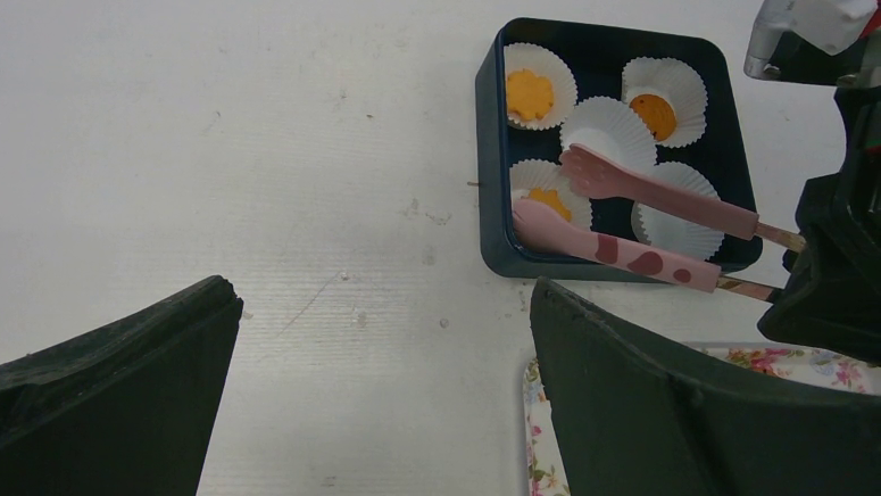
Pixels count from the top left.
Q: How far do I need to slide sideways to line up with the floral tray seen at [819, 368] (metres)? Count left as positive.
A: -0.329
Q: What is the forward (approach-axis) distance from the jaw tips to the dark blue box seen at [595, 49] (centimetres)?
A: 28.3
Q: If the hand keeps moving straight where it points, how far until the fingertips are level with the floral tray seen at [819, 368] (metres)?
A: 0.076
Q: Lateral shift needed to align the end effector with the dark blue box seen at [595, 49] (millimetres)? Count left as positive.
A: -162
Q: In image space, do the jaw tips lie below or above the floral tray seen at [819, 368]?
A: above
